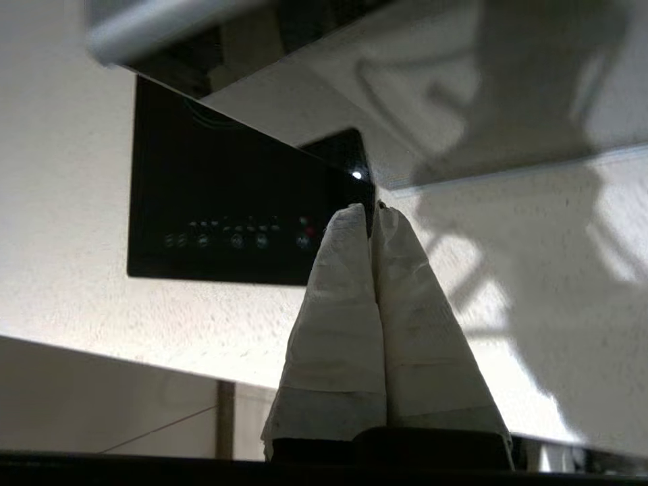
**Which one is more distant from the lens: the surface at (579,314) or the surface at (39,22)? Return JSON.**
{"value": "surface at (39,22)"}

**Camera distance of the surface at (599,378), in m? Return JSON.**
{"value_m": 0.287}

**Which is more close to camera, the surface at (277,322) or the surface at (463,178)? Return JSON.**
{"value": "surface at (463,178)"}

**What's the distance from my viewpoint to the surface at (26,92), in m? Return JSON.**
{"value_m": 0.648}

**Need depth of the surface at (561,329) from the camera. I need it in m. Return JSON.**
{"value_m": 0.299}

